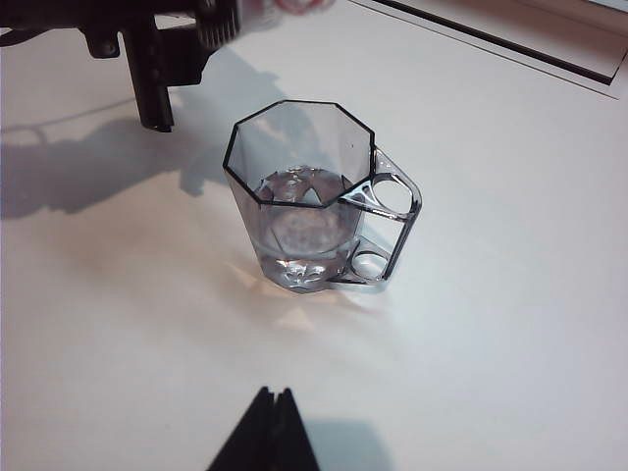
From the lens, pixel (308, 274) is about 27.5 cm away.
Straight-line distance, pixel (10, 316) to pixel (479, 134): 37.4 cm.
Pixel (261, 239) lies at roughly 25.1 cm from the camera.
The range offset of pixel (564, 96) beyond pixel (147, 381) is 15.1 cm.
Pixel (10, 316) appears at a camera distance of 28.4 cm.
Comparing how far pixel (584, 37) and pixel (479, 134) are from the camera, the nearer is pixel (479, 134).
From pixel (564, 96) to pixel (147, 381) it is 41.8 cm.
